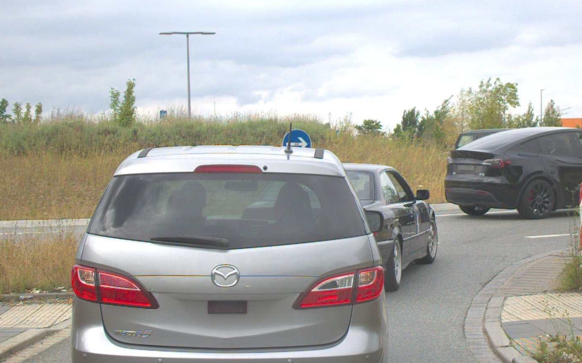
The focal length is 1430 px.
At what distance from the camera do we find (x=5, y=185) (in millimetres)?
30328

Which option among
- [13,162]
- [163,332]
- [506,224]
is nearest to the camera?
[163,332]

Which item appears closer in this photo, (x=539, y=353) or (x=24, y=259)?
(x=539, y=353)

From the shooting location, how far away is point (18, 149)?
34.1m

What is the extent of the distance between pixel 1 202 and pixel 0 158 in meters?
6.08

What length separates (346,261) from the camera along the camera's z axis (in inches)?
287

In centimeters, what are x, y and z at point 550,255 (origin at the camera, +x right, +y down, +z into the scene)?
(340, 96, 1872)

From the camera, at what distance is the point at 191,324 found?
7358mm

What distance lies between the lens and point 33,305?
47.5ft

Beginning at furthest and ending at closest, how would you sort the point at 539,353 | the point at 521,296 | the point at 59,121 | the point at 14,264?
the point at 59,121, the point at 14,264, the point at 521,296, the point at 539,353

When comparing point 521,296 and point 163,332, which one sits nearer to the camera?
point 163,332

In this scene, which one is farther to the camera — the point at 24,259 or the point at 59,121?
the point at 59,121

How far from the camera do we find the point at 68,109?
133 feet

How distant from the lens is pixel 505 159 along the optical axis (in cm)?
2458

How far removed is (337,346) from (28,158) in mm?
26631

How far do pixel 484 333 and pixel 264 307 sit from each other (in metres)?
5.18

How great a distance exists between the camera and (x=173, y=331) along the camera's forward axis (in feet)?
23.9

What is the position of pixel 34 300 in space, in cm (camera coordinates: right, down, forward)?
(-260, 121, 1450)

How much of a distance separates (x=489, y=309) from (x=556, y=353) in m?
4.00

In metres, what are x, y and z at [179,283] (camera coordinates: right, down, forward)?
(-0.57, 0.51, 7.24)

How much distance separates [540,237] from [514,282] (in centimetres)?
538

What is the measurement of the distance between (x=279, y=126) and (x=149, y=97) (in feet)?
12.5

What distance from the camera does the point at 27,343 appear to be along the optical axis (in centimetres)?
1125
